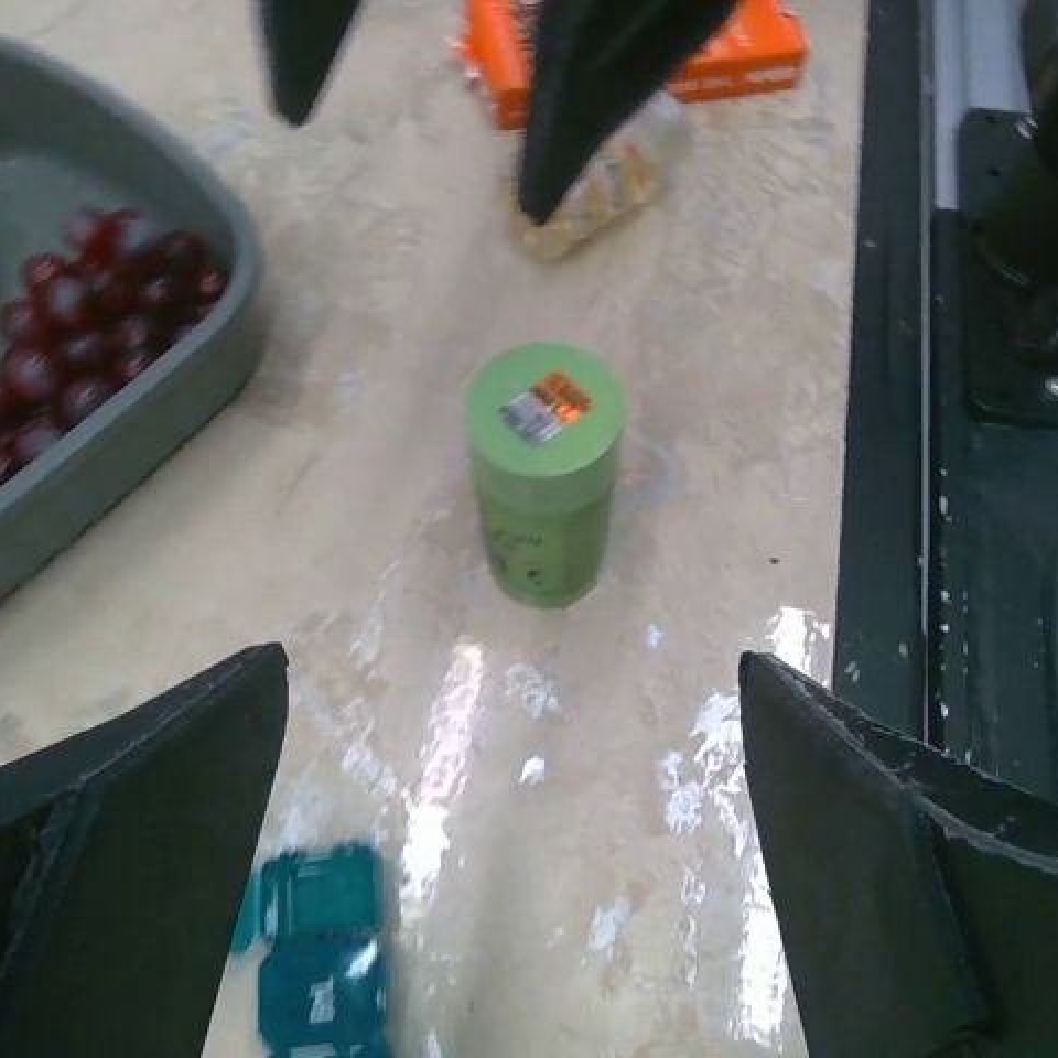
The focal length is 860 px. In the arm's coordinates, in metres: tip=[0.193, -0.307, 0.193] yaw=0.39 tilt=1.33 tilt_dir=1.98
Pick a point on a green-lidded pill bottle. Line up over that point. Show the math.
Green-lidded pill bottle: at (547, 413)
Going straight down, the gripper lands at: (562, 837)
Offset right in the image ≈ 0.002 m
Offset up in the image ≈ 0.106 m
Image right, in the arm's axes = (cos(yaw), sin(yaw)) = (cos(0.39), sin(0.39)) = (0.925, 0.380)
Image up, in the arm's axes = (-sin(yaw), cos(yaw)) = (-0.380, 0.925)
Move = offset right × image right + offset up × image up = 0.002 × (0.925, 0.380) + 0.106 × (-0.380, 0.925) = (-0.038, 0.099) m
Target = tip + move = (0.193, -0.307) + (-0.038, 0.099) = (0.155, -0.208) m
Distance to move = √((-0.038)² + 0.099²) = 0.106 m
Already lined up (within 0.02 m)? 0.106 ≥ 0.02, so no
